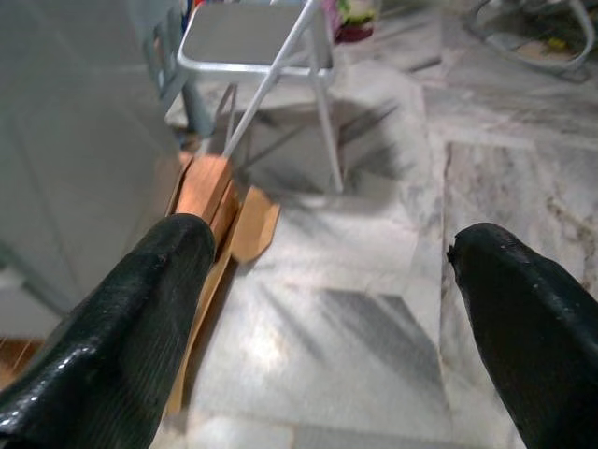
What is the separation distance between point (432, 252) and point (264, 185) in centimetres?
50.6

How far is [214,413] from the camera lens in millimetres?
755

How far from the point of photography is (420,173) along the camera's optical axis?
115.9 centimetres

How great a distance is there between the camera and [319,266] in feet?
3.141

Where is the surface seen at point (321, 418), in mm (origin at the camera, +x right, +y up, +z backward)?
(46, -395, -749)

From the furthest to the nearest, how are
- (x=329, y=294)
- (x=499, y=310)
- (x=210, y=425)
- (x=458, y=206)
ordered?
(x=458, y=206) → (x=329, y=294) → (x=210, y=425) → (x=499, y=310)

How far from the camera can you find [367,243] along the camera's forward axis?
0.997 metres

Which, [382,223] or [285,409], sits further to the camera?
[382,223]

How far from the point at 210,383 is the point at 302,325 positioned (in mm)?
229

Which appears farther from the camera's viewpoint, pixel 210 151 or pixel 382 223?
pixel 210 151

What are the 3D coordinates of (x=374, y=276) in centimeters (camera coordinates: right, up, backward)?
(18.7, -14.0, -94.0)

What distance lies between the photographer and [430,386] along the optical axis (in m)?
0.784

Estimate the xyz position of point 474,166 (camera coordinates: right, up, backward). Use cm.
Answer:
(54.7, 16.5, -117.8)

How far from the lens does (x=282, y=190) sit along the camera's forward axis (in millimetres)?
1118

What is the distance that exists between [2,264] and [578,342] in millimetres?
515

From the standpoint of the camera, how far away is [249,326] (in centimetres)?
86.5

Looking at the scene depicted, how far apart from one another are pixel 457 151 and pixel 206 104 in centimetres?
86.2

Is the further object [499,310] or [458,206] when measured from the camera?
[458,206]

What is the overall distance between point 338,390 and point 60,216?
1.991 feet

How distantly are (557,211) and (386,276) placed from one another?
55.6 cm

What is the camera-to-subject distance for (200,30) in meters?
0.920

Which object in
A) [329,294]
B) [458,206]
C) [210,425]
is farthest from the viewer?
[458,206]

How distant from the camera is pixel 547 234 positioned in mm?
1018
